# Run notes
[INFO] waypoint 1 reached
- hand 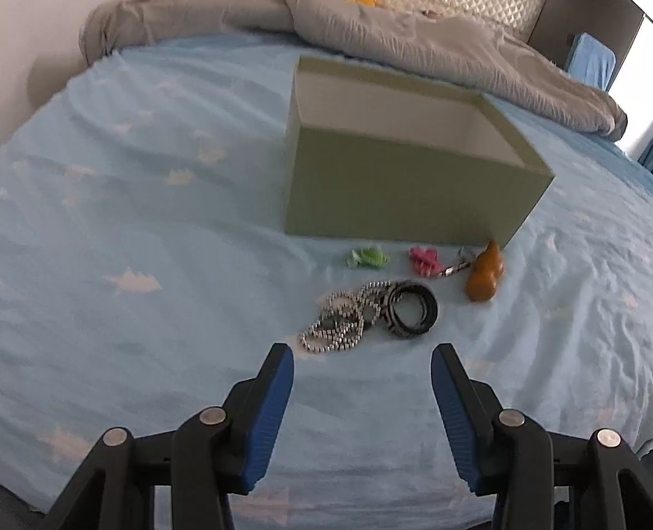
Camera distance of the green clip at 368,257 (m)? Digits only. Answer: 0.284
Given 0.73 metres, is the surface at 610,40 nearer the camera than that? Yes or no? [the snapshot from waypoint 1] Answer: no
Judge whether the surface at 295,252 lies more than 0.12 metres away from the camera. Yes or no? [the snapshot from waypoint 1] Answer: yes
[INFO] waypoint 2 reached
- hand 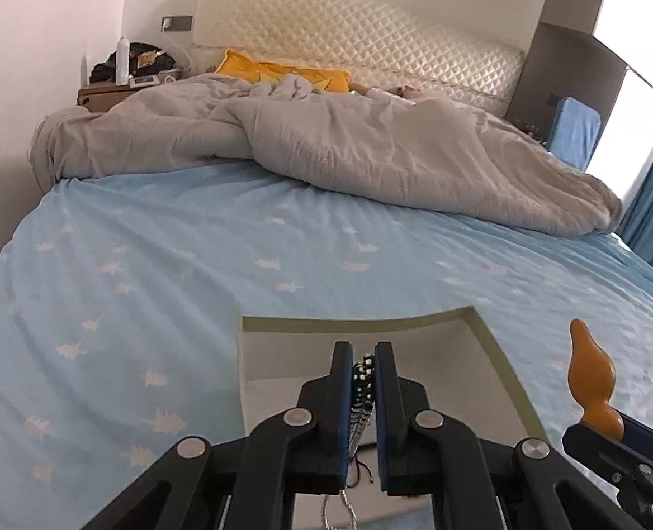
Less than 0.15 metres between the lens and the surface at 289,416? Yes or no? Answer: yes
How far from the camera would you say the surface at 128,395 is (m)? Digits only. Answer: 0.304
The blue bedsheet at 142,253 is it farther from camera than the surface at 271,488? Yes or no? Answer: yes
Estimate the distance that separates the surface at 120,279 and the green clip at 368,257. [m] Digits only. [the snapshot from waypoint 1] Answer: 0.204
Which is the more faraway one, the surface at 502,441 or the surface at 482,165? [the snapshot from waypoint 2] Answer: surface at 482,165
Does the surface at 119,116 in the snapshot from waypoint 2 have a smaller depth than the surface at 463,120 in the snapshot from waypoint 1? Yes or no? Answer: no
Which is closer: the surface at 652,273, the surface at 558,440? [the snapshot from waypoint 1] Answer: surface at 558,440
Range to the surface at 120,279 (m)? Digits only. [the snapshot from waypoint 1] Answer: 0.236
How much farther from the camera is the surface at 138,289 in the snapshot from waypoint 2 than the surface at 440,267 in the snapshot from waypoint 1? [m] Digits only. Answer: 0.131
